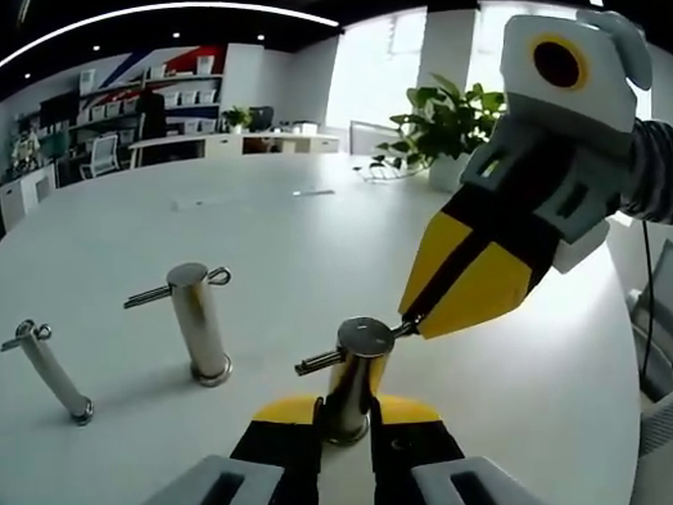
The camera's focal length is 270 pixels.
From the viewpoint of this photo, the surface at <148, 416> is 9.5 cm away.
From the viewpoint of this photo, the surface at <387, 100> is 311.9 cm away.
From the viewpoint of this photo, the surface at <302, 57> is 435.2 cm away.
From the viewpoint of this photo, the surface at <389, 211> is 45.4 cm away.
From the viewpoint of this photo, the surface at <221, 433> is 10.0 cm away.
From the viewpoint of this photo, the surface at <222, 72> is 394.8 cm away.
